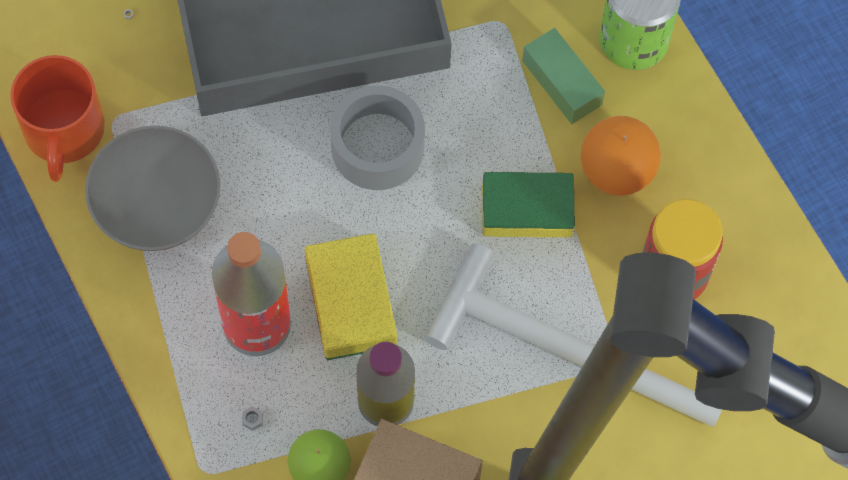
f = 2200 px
Looking through the camera, the bowl at (152, 188) is about 2.26 metres away.
Out of the hammer at (540, 334) and the point at (777, 22), closest to the camera is the hammer at (540, 334).
The estimated distance from the bottle at (251, 295) to the hammer at (540, 334) is 0.31 metres.
Looking through the camera, the point at (611, 91) is about 2.31 metres away.
The point at (406, 441) lies at roughly 2.09 metres from the camera.
